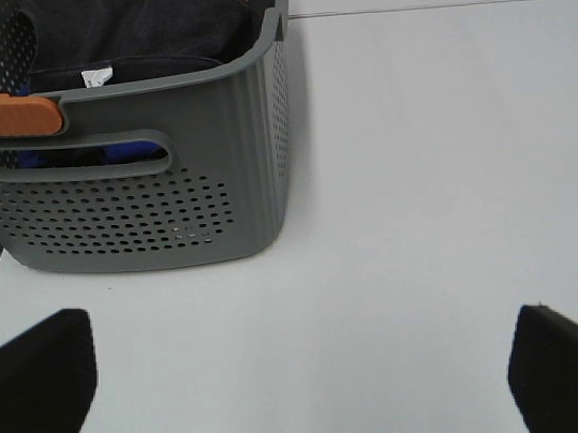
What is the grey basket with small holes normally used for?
It is normally used for holding and carrying things such as laundry.
In this picture, how far from the camera is the grey perforated basket at 146,213?
Approximately 38.1 centimetres
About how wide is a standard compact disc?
About 12 cm across
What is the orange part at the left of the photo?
A handle grip
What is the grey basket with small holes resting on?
A flat white surface
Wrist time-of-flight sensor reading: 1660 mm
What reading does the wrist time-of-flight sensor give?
The wrist time-of-flight sensor reads 1660 mm.
